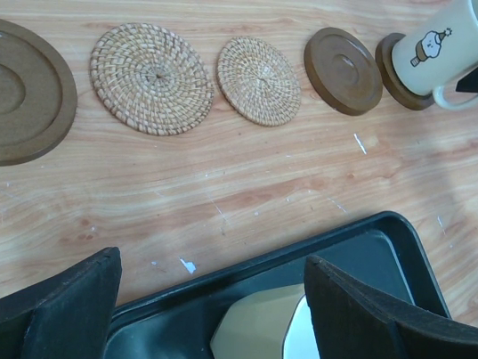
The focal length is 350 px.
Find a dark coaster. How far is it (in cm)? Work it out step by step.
Pixel: (343, 71)
Opposite edges: (315, 35), (370, 109)
Size in the image = sqrt((370 - 315)**2 + (109 - 35)**2) = 92 px
Physical size ~ 10.6 cm
Depth = focal length * physical size / size in the image = 350 * 10.6 / 92 = 40.3 cm
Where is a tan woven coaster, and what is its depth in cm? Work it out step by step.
Pixel: (149, 76)
Opposite edges: (105, 34), (196, 124)
Size in the image = sqrt((196 - 105)**2 + (124 - 34)**2) = 128 px
Physical size ~ 10.6 cm
Depth = focal length * physical size / size in the image = 350 * 10.6 / 128 = 29.0 cm
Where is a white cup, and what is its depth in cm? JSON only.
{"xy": [451, 44], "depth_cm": 38.2}
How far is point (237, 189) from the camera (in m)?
0.310
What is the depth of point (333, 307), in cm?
11.1
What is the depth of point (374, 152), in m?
0.399
